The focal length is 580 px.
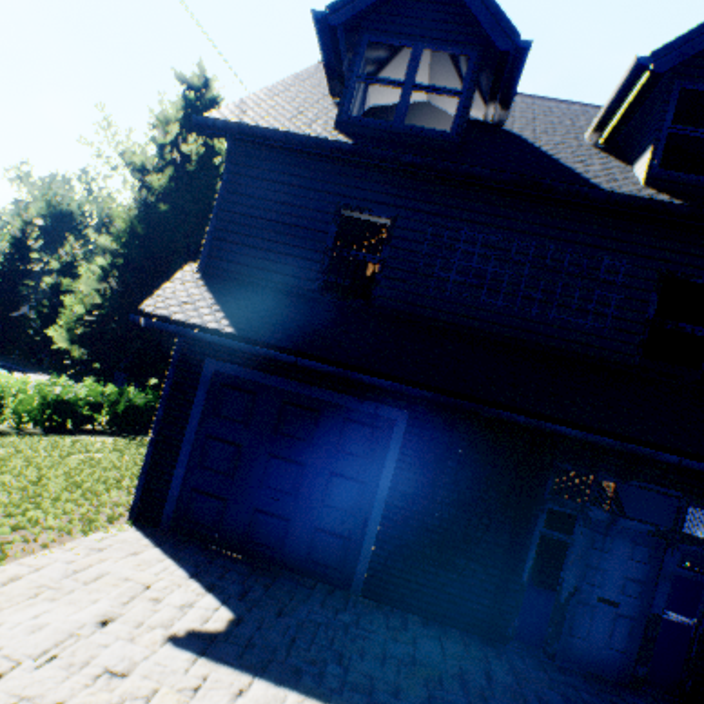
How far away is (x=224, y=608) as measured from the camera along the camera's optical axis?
6928 mm

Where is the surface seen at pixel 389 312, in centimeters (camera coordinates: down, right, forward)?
(-60, 56, 951)

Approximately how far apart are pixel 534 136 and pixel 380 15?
359 centimetres

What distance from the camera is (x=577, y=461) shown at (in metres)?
8.99

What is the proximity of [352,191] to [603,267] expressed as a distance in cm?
407

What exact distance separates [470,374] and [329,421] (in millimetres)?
2424

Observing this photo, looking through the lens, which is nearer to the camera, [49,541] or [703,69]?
[49,541]

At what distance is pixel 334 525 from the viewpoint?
9.21 metres

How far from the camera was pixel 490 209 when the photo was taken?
9577 mm

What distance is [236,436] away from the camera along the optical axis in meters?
9.52

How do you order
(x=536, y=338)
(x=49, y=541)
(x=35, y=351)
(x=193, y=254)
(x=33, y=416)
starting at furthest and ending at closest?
(x=35, y=351) > (x=193, y=254) > (x=33, y=416) > (x=536, y=338) > (x=49, y=541)

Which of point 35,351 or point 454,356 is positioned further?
point 35,351

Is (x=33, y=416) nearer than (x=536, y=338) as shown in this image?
No

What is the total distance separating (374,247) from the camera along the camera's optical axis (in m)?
18.9

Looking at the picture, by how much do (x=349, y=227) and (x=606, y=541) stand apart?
12.5 meters

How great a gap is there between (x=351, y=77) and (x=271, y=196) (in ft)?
8.20

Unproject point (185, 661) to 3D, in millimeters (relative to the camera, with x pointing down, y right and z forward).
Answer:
(3034, -1632, 5394)

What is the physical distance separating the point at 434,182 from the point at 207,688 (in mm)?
7884

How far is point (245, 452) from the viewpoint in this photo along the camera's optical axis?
9.47 metres

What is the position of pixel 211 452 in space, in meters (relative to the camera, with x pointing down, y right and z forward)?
(1.71, -2.39, 9.52)

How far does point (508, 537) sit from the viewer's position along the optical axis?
892 centimetres

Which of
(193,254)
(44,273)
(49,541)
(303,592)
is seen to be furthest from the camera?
(44,273)

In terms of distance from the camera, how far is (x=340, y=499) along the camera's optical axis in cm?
925
